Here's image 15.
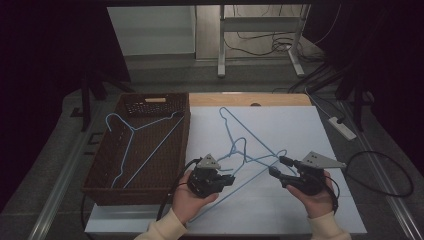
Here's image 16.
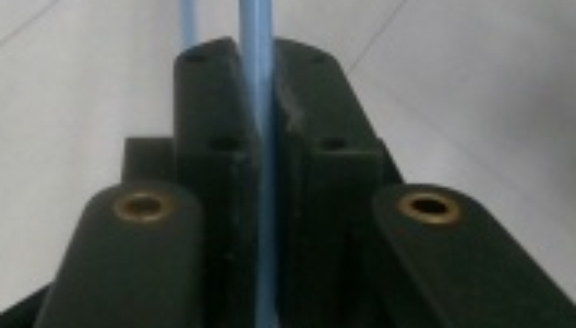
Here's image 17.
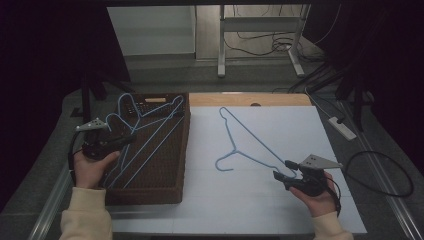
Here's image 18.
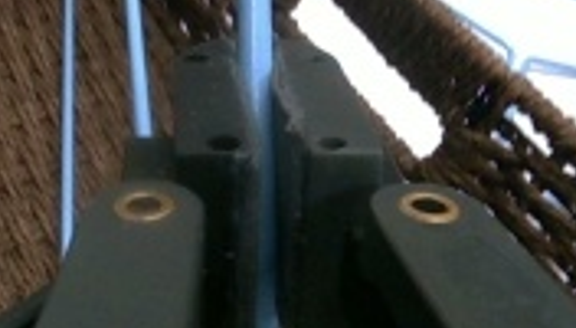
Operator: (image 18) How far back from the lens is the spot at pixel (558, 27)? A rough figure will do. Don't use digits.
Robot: Four hundred sixty-four millimetres
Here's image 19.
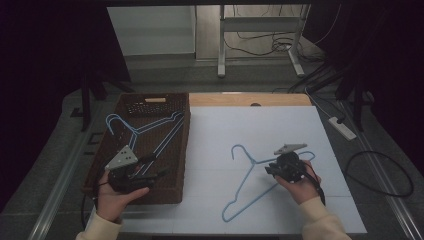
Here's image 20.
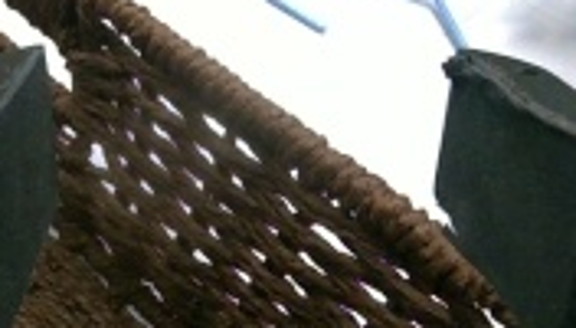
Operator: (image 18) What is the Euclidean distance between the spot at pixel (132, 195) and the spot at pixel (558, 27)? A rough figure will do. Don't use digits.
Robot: Four hundred thirty-three millimetres
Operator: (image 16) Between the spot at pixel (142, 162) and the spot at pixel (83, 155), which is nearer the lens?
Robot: The spot at pixel (142, 162)
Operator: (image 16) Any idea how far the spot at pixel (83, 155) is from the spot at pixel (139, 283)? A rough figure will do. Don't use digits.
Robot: One hundred forty-seven millimetres
